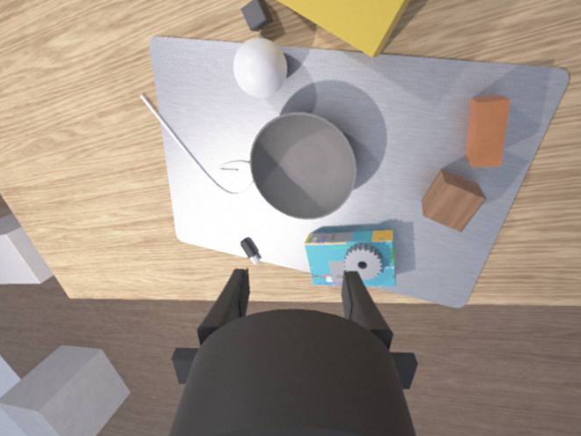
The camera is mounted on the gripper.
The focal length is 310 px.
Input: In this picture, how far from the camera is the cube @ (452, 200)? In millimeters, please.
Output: Looks like 377 millimeters.
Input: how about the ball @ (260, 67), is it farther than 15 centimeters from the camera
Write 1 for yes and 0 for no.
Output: 1
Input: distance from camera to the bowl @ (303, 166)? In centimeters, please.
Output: About 46.7 centimeters from the camera.
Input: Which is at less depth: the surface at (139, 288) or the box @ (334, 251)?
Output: The box @ (334, 251), by the look of it.
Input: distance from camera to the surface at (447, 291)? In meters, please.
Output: I'd say 0.491 meters.
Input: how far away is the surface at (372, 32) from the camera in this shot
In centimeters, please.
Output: Looks like 30.2 centimeters.
